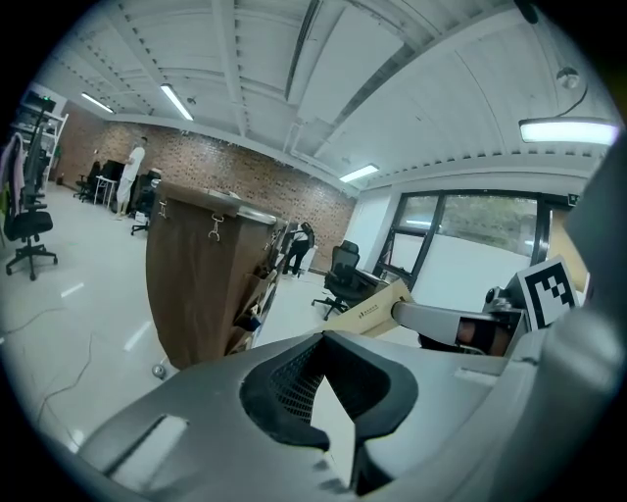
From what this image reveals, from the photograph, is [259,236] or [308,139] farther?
[308,139]

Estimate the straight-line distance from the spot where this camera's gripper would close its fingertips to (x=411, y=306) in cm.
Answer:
9.8

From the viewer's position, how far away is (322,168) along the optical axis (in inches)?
129.72

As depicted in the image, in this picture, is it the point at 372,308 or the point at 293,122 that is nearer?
the point at 372,308

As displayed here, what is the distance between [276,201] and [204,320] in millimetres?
3491

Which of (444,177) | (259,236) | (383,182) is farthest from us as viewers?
(383,182)

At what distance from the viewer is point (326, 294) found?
2.75m

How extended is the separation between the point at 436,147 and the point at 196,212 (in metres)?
2.75

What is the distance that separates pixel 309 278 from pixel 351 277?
1295 mm

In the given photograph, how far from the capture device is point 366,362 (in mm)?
64

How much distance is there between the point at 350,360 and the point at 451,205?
301.3 centimetres

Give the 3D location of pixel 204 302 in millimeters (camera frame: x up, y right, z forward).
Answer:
(-134, -303, 332)

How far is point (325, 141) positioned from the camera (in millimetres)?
2306

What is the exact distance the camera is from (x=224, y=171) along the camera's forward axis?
2.99 m

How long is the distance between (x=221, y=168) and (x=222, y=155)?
34.1 cm

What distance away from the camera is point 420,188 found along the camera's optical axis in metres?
2.44

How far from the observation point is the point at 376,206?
3206 mm

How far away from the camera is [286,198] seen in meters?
3.50

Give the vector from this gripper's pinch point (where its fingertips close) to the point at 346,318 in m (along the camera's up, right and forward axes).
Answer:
(-0.034, 0.032, 0.076)

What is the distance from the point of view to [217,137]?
2705 millimetres

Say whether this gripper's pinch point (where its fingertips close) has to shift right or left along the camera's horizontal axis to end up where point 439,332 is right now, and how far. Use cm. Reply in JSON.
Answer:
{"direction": "right", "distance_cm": 10.5}

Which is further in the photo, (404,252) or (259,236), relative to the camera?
(404,252)

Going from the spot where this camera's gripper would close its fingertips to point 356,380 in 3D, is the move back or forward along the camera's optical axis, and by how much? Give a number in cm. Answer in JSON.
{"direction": "back", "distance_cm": 4.0}

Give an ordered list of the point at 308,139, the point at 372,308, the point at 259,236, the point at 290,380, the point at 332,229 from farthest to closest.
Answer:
the point at 332,229, the point at 308,139, the point at 259,236, the point at 372,308, the point at 290,380

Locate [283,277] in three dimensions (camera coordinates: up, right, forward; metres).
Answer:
(-0.499, -0.654, 2.872)

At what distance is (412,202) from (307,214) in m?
2.47

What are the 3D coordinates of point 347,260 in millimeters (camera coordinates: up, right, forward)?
(-117, 485, 2294)
